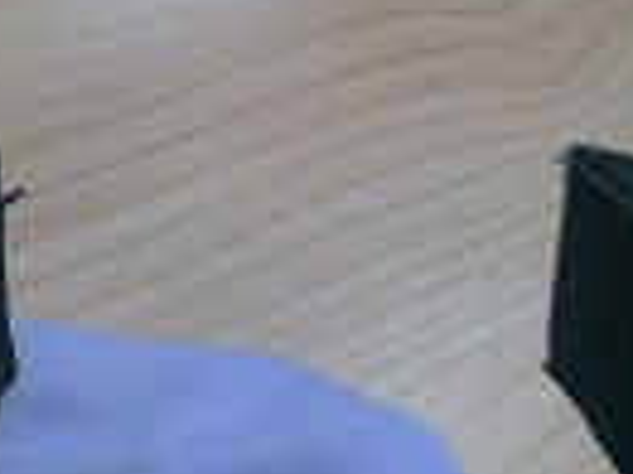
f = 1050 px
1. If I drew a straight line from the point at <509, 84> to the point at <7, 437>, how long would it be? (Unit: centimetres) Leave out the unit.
15.2
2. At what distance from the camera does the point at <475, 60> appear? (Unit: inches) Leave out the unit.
10.4
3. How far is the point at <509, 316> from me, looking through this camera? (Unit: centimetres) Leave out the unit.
22.2
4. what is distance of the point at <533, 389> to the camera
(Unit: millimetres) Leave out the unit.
214
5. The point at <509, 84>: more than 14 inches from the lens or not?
No
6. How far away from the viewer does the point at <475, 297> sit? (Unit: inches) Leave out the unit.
8.8
